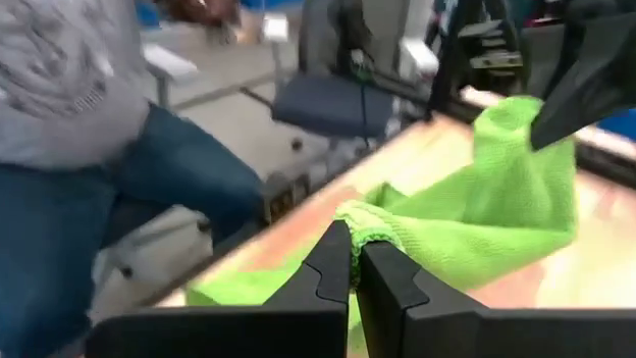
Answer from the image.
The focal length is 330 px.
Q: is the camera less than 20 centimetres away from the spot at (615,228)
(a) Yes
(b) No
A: (b) No
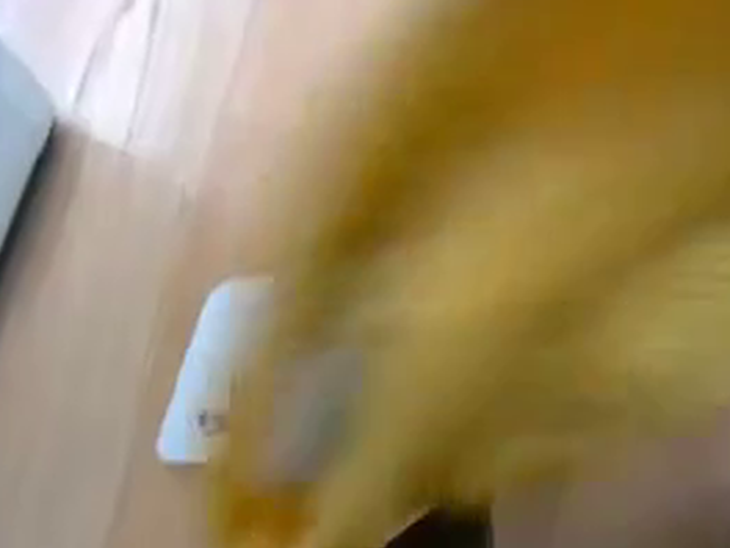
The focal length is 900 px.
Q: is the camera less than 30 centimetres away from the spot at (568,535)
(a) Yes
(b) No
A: (a) Yes
